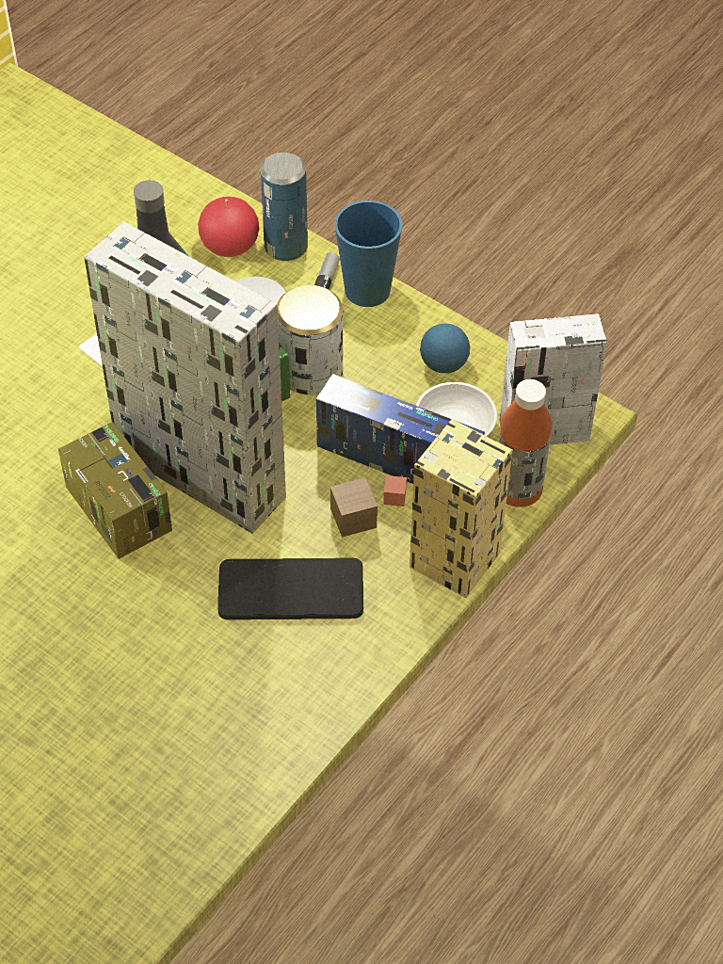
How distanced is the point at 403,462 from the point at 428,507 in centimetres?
15.6

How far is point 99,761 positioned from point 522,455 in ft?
1.747

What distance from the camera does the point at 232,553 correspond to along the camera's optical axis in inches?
73.93

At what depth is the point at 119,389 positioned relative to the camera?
185.3 cm

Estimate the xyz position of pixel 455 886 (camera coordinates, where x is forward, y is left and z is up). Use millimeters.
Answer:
(2603, -138, -595)

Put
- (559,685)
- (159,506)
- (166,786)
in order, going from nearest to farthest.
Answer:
(166,786) < (159,506) < (559,685)

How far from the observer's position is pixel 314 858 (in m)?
2.628

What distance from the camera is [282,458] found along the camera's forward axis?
1863 millimetres

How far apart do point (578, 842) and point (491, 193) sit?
138.9 cm

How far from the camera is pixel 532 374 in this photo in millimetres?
1865

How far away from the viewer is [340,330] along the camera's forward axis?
76.87 inches

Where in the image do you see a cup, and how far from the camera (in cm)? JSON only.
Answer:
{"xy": [368, 250], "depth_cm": 200.1}

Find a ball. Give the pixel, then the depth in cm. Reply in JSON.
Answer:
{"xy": [444, 348], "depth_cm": 198.7}

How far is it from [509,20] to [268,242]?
1.879 meters

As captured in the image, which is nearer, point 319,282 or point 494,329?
point 319,282

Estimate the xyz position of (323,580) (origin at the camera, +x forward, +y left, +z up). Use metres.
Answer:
(1.848, 0.040, -0.103)

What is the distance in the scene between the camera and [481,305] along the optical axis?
3.302 meters

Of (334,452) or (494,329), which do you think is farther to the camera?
(494,329)

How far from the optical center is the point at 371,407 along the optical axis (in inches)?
74.44
